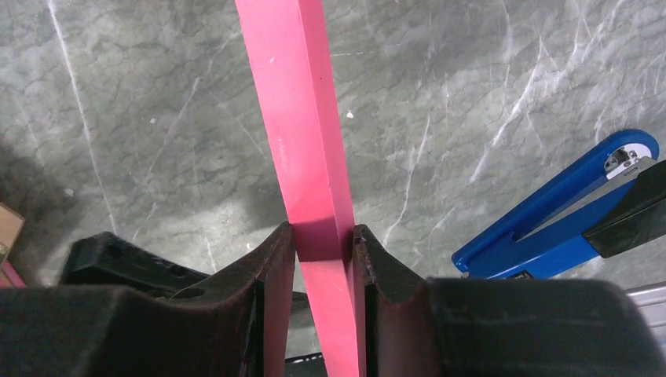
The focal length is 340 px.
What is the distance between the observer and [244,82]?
21.8 cm

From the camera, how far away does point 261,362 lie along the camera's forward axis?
76 mm

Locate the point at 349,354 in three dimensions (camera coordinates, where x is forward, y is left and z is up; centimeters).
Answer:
(16.5, -0.5, -8.1)

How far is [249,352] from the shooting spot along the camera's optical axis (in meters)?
0.067

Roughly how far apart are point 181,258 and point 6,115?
0.155m

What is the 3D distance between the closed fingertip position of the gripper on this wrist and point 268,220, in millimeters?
125

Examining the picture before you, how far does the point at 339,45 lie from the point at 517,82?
0.113m

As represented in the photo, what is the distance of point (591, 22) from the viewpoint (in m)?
0.195

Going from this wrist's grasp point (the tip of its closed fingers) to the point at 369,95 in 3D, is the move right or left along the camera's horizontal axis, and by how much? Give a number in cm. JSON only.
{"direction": "right", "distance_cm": 2.5}

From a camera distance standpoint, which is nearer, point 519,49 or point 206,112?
point 519,49

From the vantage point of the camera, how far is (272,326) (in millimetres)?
87

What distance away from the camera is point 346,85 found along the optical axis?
216 millimetres

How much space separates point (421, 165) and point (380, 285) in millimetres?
172

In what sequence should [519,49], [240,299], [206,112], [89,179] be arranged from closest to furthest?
[240,299] < [519,49] < [206,112] < [89,179]

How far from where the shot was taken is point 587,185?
0.230 m

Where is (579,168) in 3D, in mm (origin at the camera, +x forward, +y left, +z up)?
(229, -163, 13)

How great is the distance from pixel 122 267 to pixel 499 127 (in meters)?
0.231

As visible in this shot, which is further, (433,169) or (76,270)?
(433,169)

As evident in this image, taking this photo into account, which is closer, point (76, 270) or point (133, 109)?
point (76, 270)

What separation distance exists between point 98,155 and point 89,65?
0.064 m

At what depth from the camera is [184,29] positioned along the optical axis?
205 mm

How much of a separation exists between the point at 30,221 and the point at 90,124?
0.370 feet

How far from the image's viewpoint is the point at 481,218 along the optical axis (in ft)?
0.840

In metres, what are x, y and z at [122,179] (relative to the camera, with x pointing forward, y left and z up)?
(0.253, 0.162, 0.006)

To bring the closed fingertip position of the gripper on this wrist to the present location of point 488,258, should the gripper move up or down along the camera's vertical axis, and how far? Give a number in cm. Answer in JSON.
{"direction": "down", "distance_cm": 3.4}

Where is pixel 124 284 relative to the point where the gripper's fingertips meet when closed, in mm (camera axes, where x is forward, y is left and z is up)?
(9, 95, -27)

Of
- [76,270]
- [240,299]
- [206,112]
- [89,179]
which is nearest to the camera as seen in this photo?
[240,299]
